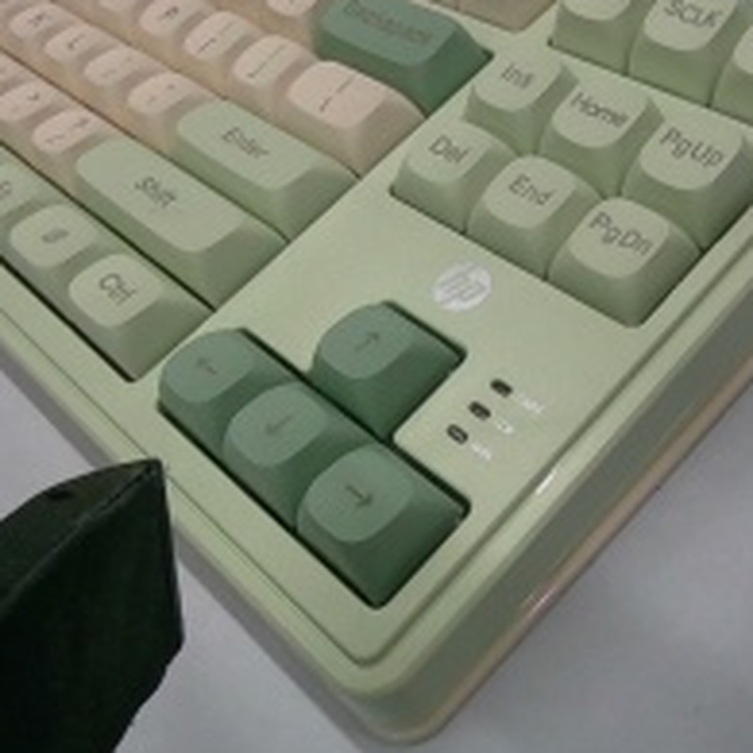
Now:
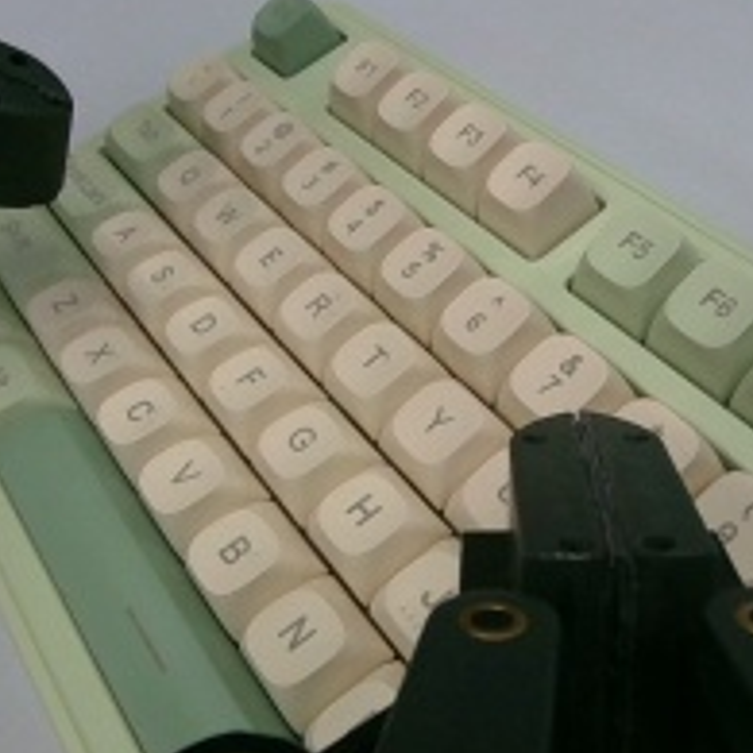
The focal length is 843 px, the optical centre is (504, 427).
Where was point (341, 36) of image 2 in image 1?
out of view
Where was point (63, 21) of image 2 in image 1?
out of view
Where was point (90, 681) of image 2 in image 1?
out of view
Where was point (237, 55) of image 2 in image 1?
out of view
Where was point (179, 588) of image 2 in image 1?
out of view
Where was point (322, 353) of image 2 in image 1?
out of view
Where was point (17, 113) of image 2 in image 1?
out of view
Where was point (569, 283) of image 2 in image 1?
out of view
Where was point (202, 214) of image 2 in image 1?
out of view
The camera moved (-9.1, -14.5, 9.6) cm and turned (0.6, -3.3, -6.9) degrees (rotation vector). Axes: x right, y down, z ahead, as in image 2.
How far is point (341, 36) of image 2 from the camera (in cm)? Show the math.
Match in image 1: out of view, so can't triangulate
Estimated depth ≈ 21.5 cm
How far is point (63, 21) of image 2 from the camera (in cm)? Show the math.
Match in image 1: out of view, so can't triangulate
Estimated depth ≈ 30.6 cm
